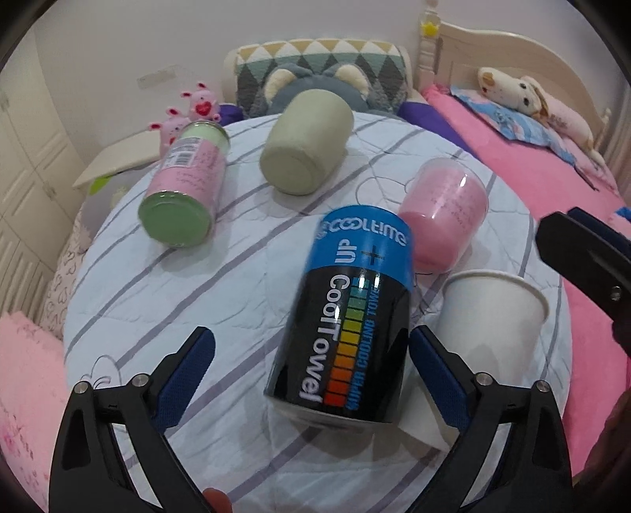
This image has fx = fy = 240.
[INFO] depth of the point at (444,147) (centimeters): 26.4
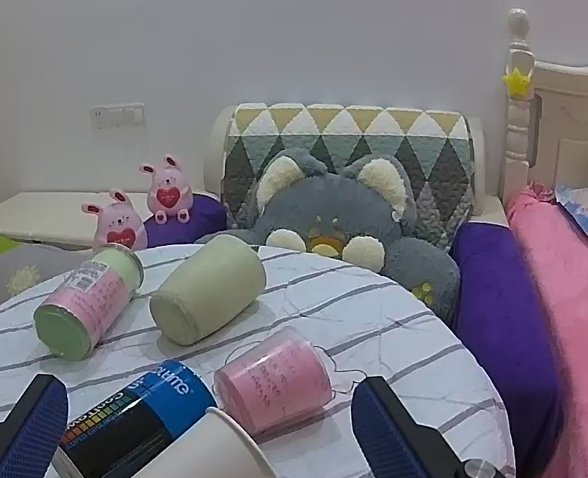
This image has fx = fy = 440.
[INFO] depth of the point at (339,18) (centimeters): 109.1
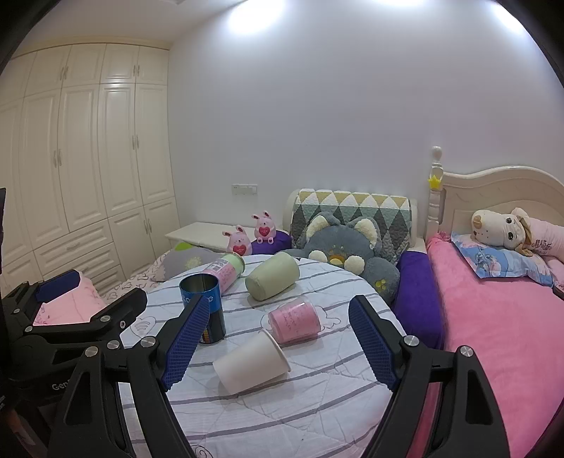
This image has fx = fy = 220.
[INFO] depth of the point at (177,231) (centimeters): 169.6
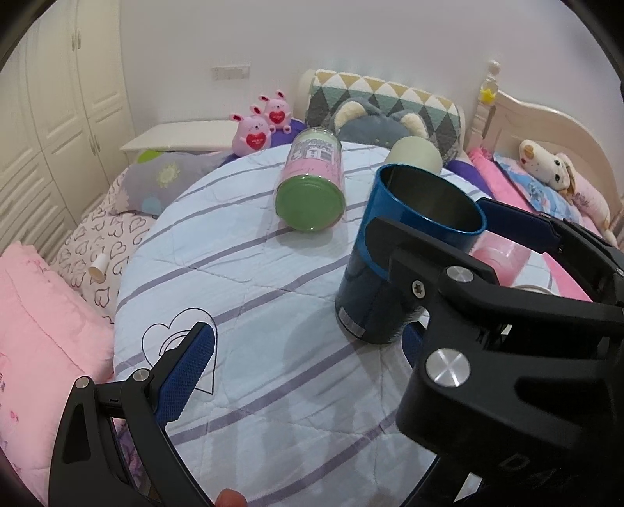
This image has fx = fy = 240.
[INFO] depth of the point at (233,418) (centimeters): 11.6
